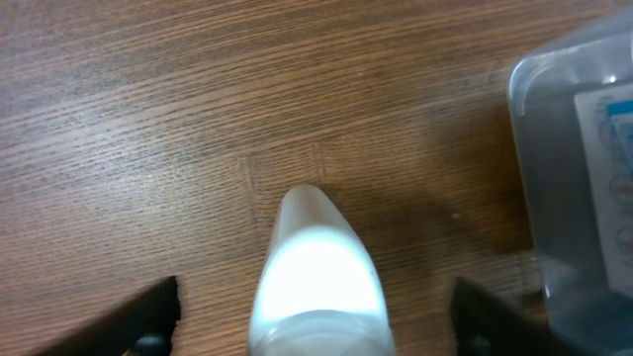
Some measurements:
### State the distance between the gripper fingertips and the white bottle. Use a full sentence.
The white bottle lies roughly 1.9 centimetres from the fingertips.

